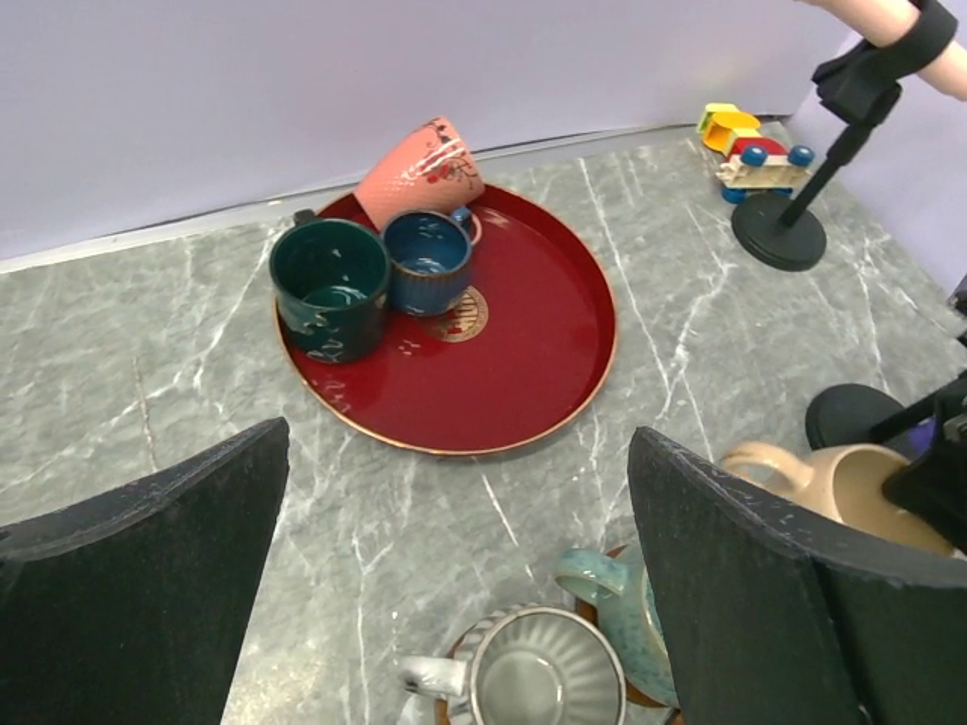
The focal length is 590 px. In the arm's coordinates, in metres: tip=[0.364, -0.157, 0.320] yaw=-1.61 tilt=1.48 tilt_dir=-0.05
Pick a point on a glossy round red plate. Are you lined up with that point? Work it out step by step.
Glossy round red plate: pixel (488, 376)
Going straight down, the gripper lands at: (399, 642)
Gap right in the picture ~ 0.057 m
Gap up in the picture ~ 0.212 m
Picture right, in the arm's axes = (cos(yaw), sin(yaw)) = (cos(-1.61), sin(-1.61)) = (-0.039, -0.999)
Picture up, in the arm's axes = (-sin(yaw), cos(yaw)) = (0.999, -0.039)
Move = gap right * picture right + gap up * picture up = 0.057 * (-0.039, -0.999) + 0.212 * (0.999, -0.039) = (0.210, -0.065) m
Goal = tip + move = (0.364, -0.157) + (0.210, -0.065) = (0.574, -0.222) m
Distance to move = sqrt(0.210**2 + (-0.065)**2) = 0.220 m
Lined up (within 0.02 m)? 0.220 >= 0.02, so no
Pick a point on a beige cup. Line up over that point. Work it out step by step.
Beige cup: pixel (824, 487)
Going straight down, the gripper lands at: (399, 642)
Gap right in the picture ~ 0.234 m
Gap up in the picture ~ 0.070 m
Picture right, in the arm's axes = (cos(yaw), sin(yaw)) = (cos(-1.61), sin(-1.61)) = (-0.039, -0.999)
Picture up, in the arm's axes = (-sin(yaw), cos(yaw)) = (0.999, -0.039)
Move = gap right * picture right + gap up * picture up = 0.234 * (-0.039, -0.999) + 0.070 * (0.999, -0.039) = (0.061, -0.236) m
Goal = tip + move = (0.364, -0.157) + (0.061, -0.236) = (0.425, -0.393) m
Distance to move = sqrt(0.061**2 + (-0.236)**2) = 0.244 m
Already lined up (within 0.02 m)? 0.244 >= 0.02, so no
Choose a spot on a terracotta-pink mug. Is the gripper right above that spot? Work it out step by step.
Terracotta-pink mug: pixel (428, 174)
Going straight down, the gripper lands at: (399, 642)
Gap right in the picture ~ -0.013 m, after correcting for the viewing angle (in raw pixels, the point is right of the landing spot)
Gap up in the picture ~ 0.360 m
Picture right, in the arm's axes = (cos(yaw), sin(yaw)) = (cos(-1.61), sin(-1.61)) = (-0.039, -0.999)
Picture up, in the arm's axes = (-sin(yaw), cos(yaw)) = (0.999, -0.039)
Move = gap right * picture right + gap up * picture up = -0.013 * (-0.039, -0.999) + 0.360 * (0.999, -0.039) = (0.360, -0.001) m
Goal = tip + move = (0.364, -0.157) + (0.360, -0.001) = (0.724, -0.158) m
Distance to move = sqrt(0.360**2 + (-0.001)**2) = 0.360 m
Lined up (within 0.02 m)? 0.360 >= 0.02, so no
